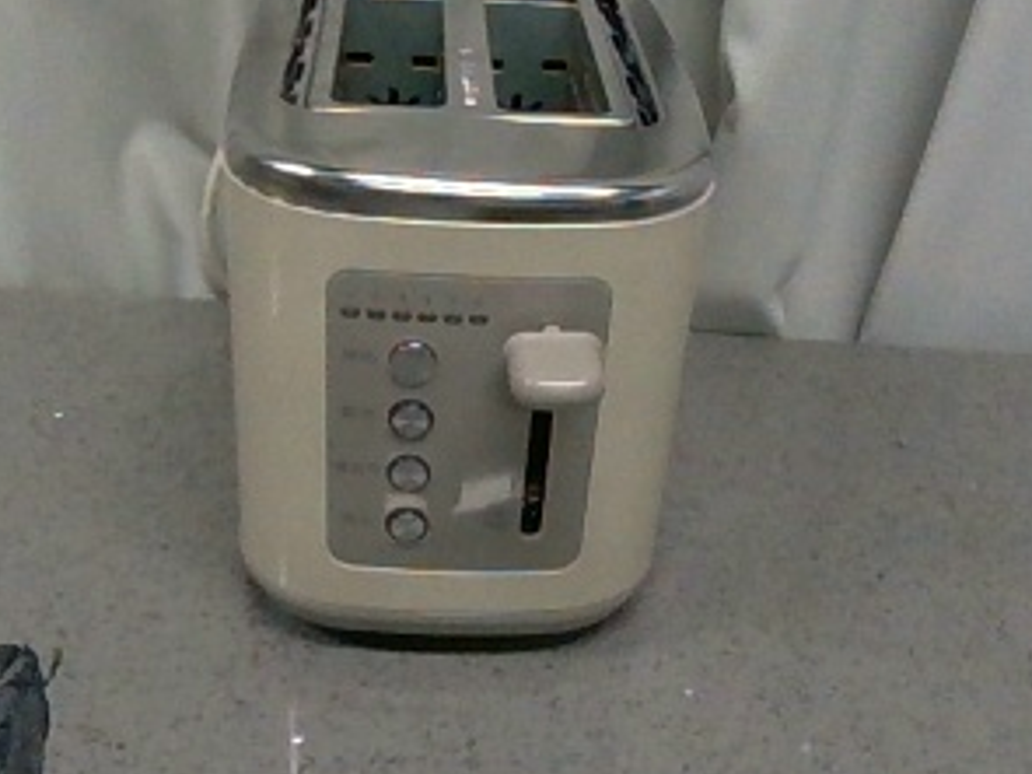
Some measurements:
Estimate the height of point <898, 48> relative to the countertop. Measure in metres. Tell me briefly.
Relative to the countertop, the height of point <898, 48> is 0.154 m.
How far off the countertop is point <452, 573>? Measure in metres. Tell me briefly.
Relative to the countertop, the height of point <452, 573> is 0.047 m.
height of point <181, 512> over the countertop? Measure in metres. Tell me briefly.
Measured up from the countertop, point <181, 512> is at 0.000 m.
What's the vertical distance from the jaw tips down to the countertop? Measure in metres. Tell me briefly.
The tool tip's height over the countertop is 0.270 m.
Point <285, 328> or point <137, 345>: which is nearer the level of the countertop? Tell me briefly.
Of point <285, 328> and point <137, 345>, point <137, 345> is lower.
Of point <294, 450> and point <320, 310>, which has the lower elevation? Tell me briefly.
The one that's lower is point <294, 450>.
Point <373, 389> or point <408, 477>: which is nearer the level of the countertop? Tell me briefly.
Of point <373, 389> and point <408, 477>, point <408, 477> is lower.
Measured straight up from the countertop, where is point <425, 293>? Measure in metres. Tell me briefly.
Point <425, 293> is 0.151 m above the countertop.
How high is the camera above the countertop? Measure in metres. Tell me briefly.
The lens's height over the countertop is 0.341 m.
